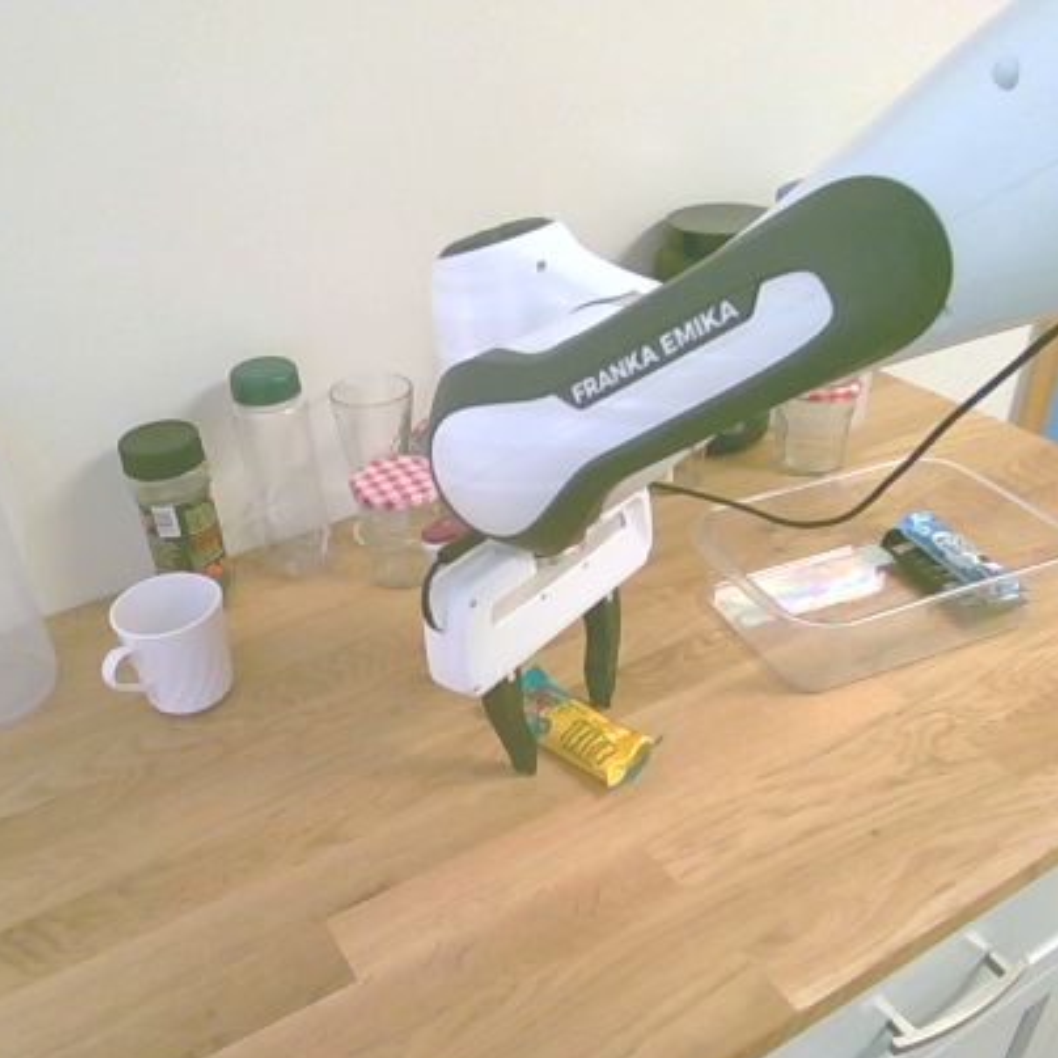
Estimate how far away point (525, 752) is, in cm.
69.9
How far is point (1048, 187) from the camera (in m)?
0.321
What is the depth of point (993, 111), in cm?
32.4
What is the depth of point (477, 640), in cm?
61.4
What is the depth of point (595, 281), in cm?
52.4
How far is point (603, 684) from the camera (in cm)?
75.2
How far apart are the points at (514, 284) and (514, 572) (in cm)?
16.8
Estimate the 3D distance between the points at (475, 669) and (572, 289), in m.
0.224
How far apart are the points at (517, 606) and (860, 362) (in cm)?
30.2
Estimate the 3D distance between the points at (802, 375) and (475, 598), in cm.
27.0
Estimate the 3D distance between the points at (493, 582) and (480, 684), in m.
0.064
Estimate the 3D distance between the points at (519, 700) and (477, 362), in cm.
26.7
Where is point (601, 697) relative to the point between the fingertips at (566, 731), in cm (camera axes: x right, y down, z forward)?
2.7, -2.3, 1.8
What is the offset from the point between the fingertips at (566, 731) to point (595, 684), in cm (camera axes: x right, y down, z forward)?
2.3, -3.3, 1.5
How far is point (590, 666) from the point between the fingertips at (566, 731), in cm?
5.1
